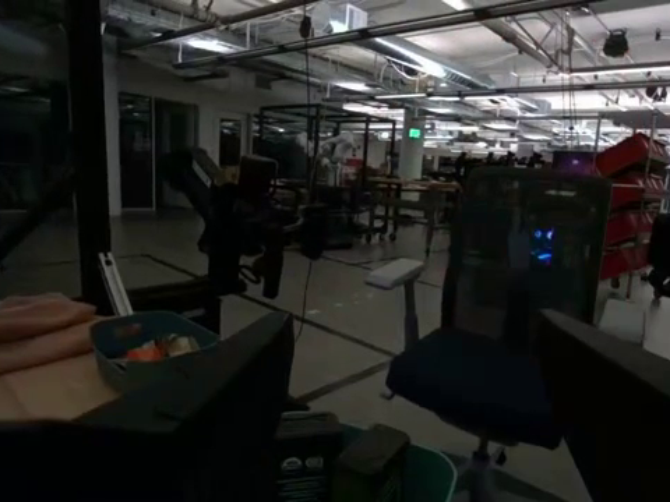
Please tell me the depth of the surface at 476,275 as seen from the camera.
about 44.6in
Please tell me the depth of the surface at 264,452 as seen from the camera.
about 3.5in
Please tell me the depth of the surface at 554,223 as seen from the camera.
about 39.7in
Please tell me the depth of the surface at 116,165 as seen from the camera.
about 201.7in
